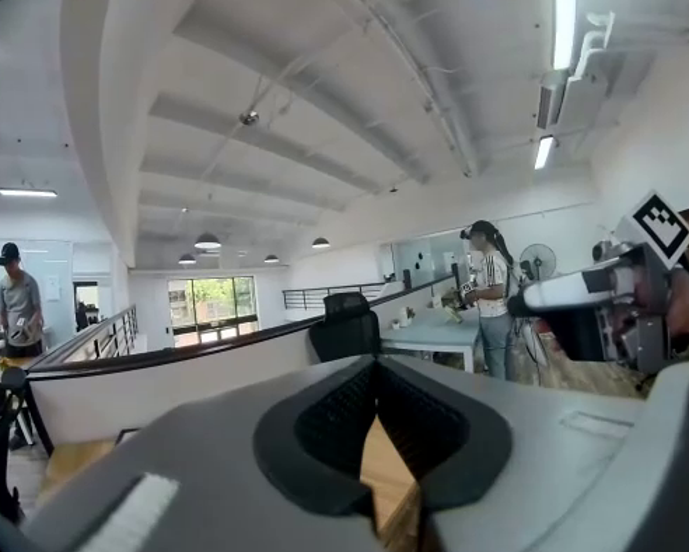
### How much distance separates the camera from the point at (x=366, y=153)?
About 3.97 m.

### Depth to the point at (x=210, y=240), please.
Its depth is about 3.79 m.

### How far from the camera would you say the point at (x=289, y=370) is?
That's 1.11 m.

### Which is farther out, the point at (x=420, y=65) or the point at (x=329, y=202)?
The more distant is the point at (x=329, y=202).

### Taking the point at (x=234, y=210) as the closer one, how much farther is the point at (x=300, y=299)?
It's 1.57 m farther away.

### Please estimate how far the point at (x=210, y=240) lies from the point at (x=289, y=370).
It's about 3.71 m.

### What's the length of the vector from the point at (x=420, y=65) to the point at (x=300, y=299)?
~6.63 m

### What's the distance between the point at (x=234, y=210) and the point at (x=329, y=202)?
Around 2.72 m, point to point.

